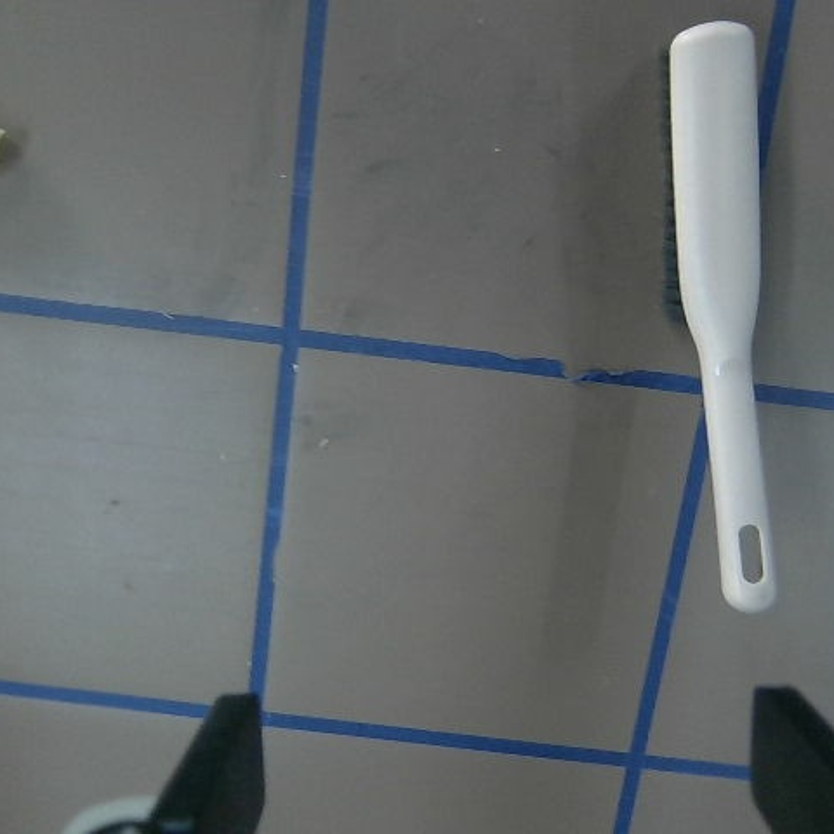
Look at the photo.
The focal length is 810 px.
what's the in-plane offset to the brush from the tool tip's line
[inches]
right by 4.3, up by 7.8
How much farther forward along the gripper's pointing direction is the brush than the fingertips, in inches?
9.1
